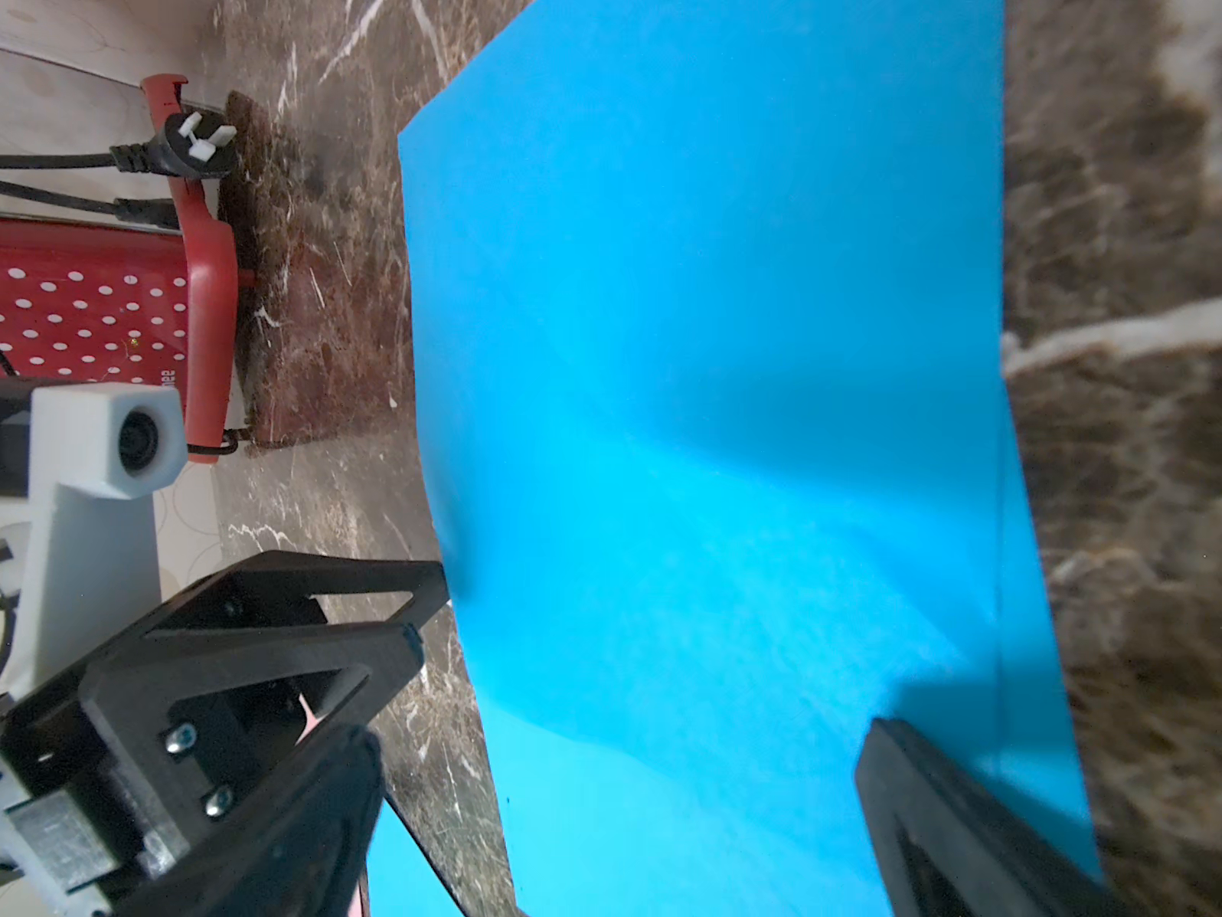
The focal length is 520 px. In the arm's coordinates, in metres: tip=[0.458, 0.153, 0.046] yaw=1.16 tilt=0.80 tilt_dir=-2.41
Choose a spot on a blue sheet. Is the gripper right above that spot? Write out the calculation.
Blue sheet: at (702, 185)
Going straight down, the gripper lands at: (724, 671)
Gap right in the picture ≈ -0.008 m
Gap up in the picture ≈ 0.101 m
Picture right, in the arm's axes = (cos(yaw), sin(yaw)) = (cos(1.16), sin(1.16)) = (0.399, 0.917)
Picture up, in the arm's axes = (-sin(yaw), cos(yaw)) = (-0.917, 0.399)
Move = gap right × picture right + gap up × picture up = -0.008 × (0.399, 0.917) + 0.101 × (-0.917, 0.399) = (-0.096, 0.033) m
Goal = tip + move = (0.458, 0.153) + (-0.096, 0.033) = (0.362, 0.186) m
Distance to move = √((-0.096)² + 0.033²) = 0.102 m
Lined up (within 0.02 m)? 0.102 ≥ 0.02, so no
